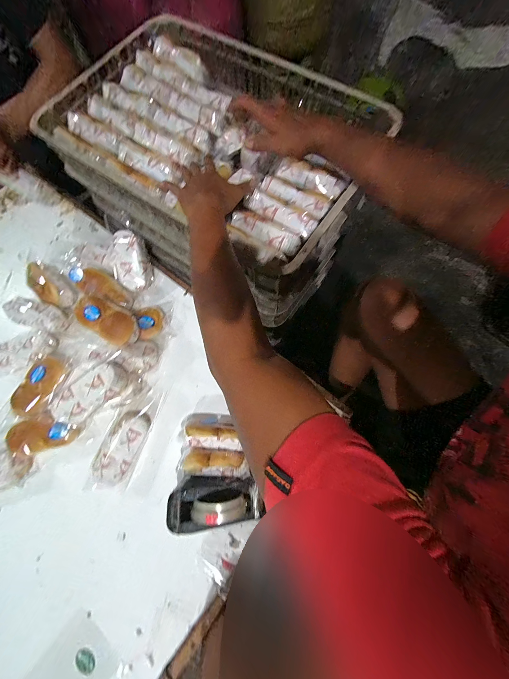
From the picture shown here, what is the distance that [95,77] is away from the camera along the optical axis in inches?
19.97

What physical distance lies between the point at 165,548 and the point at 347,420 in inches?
18.03

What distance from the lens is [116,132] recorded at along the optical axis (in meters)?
0.47

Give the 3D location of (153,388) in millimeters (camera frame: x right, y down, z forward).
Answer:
(-236, 114, 546)

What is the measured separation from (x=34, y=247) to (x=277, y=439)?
2.903 ft

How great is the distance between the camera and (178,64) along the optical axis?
0.53m

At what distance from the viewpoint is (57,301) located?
56.5cm

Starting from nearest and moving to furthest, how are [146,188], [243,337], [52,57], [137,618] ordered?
[243,337]
[146,188]
[137,618]
[52,57]

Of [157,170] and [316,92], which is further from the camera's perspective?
[316,92]

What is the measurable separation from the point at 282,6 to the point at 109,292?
1027mm

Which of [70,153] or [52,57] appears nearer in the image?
[70,153]

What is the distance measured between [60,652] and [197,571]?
11.27 inches

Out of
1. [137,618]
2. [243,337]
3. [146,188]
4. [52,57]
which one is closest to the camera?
[243,337]

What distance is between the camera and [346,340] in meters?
0.53

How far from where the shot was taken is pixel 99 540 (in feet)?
1.56

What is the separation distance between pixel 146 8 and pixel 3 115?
29.22 inches

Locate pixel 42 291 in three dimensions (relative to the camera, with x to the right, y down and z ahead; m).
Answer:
(-0.504, -0.113, 0.556)

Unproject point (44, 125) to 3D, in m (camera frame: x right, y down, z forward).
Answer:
(-0.410, -0.418, 0.458)

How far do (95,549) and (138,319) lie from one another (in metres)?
0.47

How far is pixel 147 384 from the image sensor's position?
0.54m

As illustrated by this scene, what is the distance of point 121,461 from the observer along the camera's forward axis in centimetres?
47.5

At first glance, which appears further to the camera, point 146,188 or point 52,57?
point 52,57

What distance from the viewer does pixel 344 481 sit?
13.7 cm
